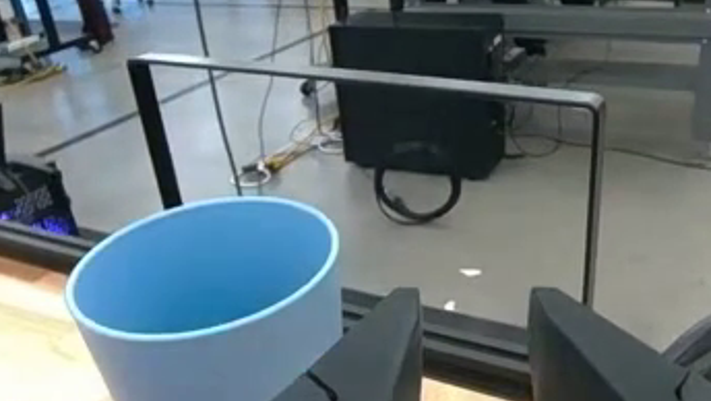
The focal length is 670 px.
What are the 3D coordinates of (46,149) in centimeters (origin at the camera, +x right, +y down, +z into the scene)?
(-133.7, -22.1, 305.4)

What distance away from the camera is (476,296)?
1.85 m

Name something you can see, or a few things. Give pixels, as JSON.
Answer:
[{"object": "blue cup", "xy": [211, 319]}]

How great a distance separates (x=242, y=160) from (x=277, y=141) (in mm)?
220

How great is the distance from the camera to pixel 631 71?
2850mm

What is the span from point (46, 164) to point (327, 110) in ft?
6.66

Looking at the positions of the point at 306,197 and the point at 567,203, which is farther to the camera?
the point at 306,197

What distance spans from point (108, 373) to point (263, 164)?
2.59 m

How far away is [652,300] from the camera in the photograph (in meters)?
1.77

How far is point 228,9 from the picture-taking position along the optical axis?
15.346 ft

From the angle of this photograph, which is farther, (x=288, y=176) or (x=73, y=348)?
(x=288, y=176)

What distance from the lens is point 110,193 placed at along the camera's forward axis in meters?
2.65

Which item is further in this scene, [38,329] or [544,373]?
[38,329]

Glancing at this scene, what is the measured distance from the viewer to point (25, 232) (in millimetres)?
539

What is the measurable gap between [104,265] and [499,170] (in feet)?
7.89

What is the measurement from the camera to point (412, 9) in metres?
2.74

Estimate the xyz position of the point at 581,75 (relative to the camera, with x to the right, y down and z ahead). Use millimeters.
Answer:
(1058, -584, 3027)

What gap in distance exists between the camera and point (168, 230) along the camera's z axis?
23.7cm
